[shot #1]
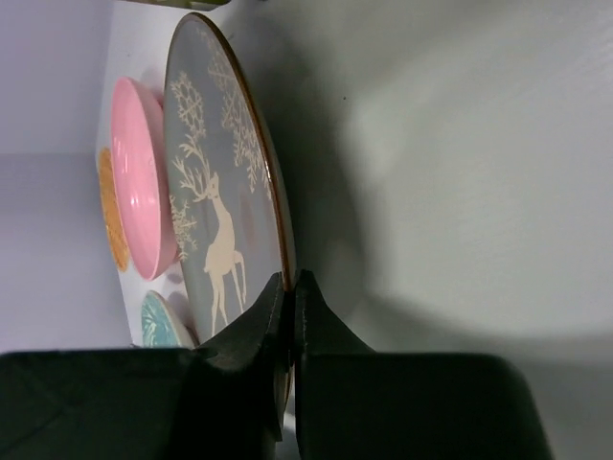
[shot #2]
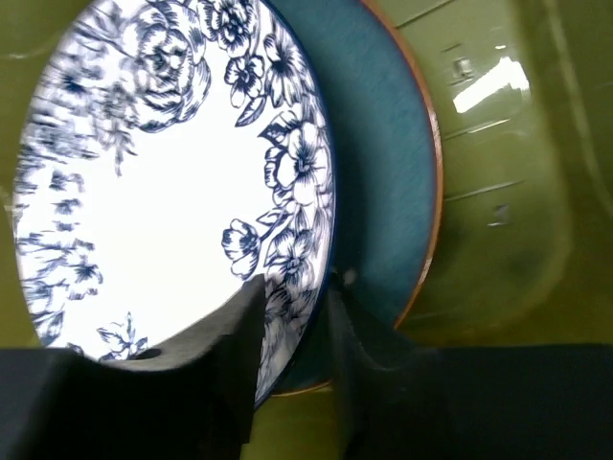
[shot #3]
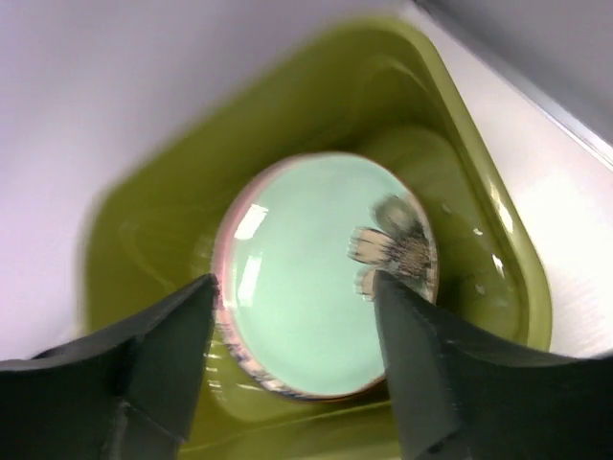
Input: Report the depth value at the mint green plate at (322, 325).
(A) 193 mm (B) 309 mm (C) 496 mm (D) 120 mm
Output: B
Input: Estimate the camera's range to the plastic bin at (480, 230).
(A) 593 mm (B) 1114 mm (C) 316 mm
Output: C
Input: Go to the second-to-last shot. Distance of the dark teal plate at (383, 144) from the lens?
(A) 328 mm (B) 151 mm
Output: B
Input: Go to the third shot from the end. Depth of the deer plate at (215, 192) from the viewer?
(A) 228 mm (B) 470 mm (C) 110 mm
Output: A
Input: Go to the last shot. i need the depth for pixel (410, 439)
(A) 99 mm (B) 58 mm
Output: A
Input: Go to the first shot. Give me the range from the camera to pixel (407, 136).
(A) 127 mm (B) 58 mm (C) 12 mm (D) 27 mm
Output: A
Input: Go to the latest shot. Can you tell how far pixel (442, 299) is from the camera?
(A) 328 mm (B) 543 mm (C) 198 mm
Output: A
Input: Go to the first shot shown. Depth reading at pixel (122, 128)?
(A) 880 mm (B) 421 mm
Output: B
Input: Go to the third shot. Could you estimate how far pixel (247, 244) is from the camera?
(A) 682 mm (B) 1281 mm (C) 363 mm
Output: C
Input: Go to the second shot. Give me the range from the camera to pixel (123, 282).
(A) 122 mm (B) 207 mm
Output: B
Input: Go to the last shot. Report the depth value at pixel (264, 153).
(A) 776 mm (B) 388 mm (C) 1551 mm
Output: B
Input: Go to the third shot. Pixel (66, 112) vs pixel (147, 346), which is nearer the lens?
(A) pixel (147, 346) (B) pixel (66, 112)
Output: A
